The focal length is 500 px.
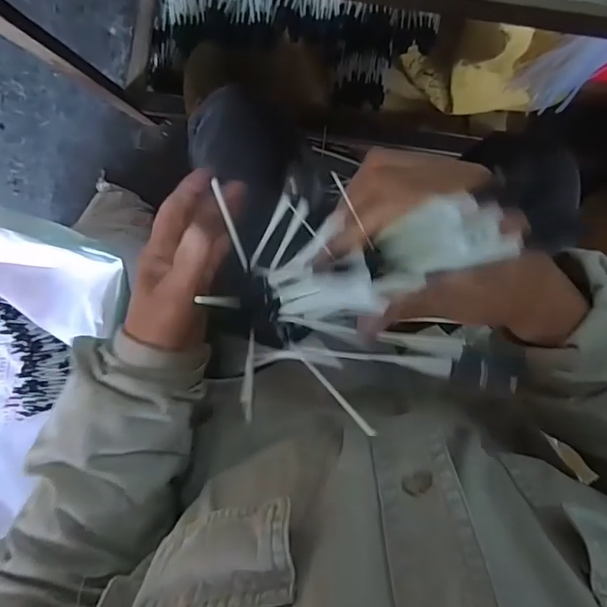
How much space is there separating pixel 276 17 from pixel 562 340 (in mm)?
759

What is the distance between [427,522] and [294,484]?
66 millimetres

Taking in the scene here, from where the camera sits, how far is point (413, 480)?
0.748ft

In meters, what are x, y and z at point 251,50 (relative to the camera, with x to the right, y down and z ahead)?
(-0.090, -0.451, 0.826)

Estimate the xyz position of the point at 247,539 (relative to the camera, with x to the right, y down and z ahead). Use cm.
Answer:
(-2.0, 8.7, 20.7)

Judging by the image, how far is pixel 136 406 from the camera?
1.062 feet

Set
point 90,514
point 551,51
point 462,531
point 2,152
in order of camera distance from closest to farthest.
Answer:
point 462,531, point 90,514, point 551,51, point 2,152

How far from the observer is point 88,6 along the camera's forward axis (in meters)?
0.976

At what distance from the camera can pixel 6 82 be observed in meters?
0.991

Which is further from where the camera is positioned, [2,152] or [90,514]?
[2,152]

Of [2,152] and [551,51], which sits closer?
[551,51]

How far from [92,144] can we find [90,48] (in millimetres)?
199

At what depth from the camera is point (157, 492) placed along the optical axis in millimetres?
345

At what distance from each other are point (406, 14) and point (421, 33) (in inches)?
1.59

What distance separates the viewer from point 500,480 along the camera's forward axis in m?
0.242

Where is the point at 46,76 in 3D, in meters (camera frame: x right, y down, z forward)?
(-0.534, -0.480, 1.000)

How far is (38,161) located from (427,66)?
807 millimetres

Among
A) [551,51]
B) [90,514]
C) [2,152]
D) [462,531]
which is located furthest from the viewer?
[2,152]

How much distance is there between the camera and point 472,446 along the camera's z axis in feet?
0.846

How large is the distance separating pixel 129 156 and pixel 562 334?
988 millimetres

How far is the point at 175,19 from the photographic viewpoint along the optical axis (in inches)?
32.70

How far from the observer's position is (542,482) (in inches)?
10.11
